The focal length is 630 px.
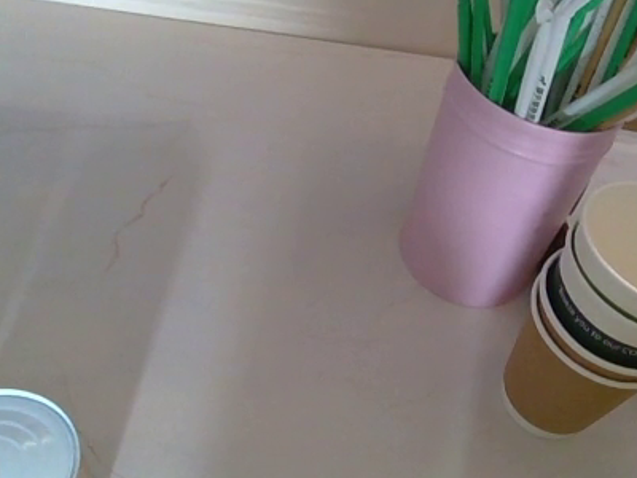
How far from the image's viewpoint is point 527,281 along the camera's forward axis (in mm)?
443

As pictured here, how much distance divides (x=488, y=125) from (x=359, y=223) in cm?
15.9

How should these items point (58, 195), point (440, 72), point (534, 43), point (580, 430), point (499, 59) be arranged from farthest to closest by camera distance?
point (440, 72) > point (58, 195) > point (580, 430) > point (499, 59) > point (534, 43)

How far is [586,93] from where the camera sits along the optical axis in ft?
1.118

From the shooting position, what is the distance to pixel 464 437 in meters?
0.369

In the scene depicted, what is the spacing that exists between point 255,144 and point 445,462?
0.975 ft

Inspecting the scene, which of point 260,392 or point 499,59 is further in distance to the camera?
point 260,392

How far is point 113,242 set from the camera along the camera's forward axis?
1.448 feet

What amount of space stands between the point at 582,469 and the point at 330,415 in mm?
160

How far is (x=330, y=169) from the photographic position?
51.9 centimetres

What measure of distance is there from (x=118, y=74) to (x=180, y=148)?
0.350 feet

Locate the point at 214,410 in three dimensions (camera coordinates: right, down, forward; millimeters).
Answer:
(-60, 100, 367)

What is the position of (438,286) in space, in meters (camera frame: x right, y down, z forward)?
(0.085, 0.033, 0.436)

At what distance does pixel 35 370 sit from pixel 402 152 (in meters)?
0.327

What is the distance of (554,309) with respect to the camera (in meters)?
0.309

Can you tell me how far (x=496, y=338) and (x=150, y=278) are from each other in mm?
236

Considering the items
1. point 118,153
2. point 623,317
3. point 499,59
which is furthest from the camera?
point 118,153

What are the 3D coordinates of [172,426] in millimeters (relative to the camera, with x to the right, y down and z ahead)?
(-81, 106, 358)

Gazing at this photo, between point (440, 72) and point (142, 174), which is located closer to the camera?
point (142, 174)

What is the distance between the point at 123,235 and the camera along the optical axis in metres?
0.447

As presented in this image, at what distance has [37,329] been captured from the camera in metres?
0.391

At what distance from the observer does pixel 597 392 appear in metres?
0.309

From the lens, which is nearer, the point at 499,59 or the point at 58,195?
the point at 499,59
